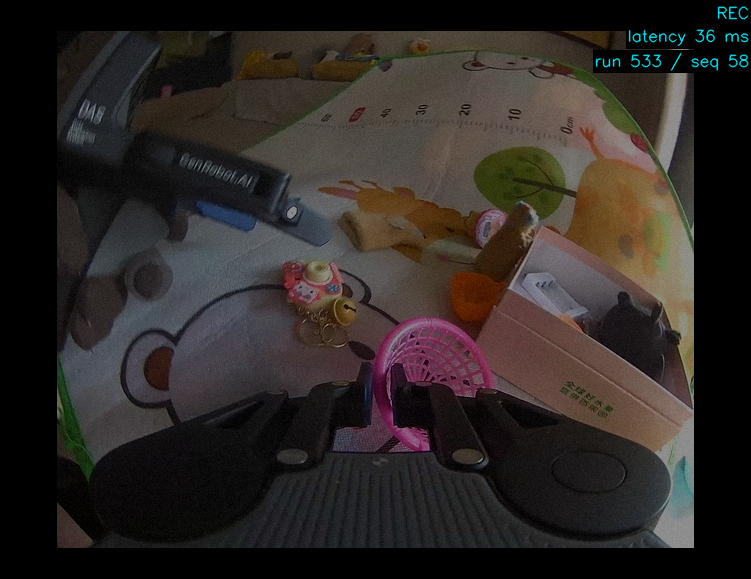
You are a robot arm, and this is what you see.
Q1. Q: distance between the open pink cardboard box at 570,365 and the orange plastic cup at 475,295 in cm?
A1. ~11.1cm.

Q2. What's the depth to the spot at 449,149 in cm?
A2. ~49.6cm.

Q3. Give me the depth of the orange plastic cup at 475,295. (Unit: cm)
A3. ~25.8cm.

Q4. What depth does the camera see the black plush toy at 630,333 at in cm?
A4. ~20.7cm.

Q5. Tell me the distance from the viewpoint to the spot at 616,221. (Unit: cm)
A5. ~34.7cm.

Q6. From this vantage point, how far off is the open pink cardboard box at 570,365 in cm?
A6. ~16.8cm.

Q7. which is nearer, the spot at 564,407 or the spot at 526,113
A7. The spot at 564,407.

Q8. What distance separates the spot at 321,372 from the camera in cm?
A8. ~19.0cm.

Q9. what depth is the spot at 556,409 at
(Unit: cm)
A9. ~18.8cm.

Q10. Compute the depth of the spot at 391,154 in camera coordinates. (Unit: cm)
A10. ~55.9cm.

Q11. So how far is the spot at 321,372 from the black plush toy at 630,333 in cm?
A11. ~27.8cm.

